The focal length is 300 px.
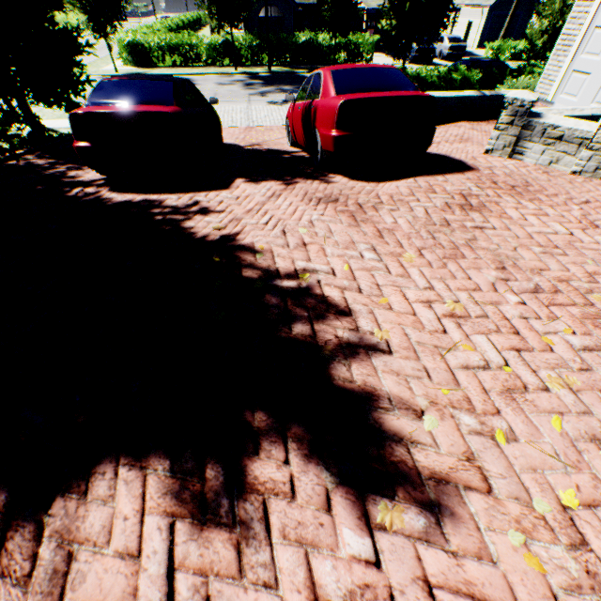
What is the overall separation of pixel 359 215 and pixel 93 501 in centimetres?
371

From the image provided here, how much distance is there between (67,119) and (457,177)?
1554 cm

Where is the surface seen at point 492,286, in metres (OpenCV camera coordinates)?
(1.87, -0.13, 2.93)

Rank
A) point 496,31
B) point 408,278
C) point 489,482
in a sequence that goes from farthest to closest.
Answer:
point 496,31 → point 408,278 → point 489,482

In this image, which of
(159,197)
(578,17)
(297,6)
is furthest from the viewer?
(297,6)

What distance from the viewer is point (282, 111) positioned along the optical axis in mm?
13828

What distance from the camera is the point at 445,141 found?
727 cm

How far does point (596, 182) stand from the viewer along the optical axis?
15.1 ft

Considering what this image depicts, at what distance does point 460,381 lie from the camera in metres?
2.20

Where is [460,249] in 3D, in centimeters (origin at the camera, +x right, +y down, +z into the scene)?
(180, -58, 338)

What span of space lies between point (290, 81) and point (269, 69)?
3.48m

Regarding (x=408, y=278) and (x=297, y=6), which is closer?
(x=408, y=278)

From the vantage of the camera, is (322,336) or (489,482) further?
(322,336)

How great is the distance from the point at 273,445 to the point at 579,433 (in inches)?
77.5

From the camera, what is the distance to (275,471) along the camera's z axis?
178 centimetres

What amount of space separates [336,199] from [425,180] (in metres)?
1.55

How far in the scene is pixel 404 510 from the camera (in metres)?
1.64

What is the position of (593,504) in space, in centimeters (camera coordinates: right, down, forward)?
(162, 113, 166)

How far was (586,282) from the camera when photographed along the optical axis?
297 cm

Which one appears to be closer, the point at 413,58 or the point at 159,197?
the point at 159,197

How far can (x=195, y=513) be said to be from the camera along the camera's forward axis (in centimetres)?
163

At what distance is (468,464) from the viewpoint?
5.93 ft

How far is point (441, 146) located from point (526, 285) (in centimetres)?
527
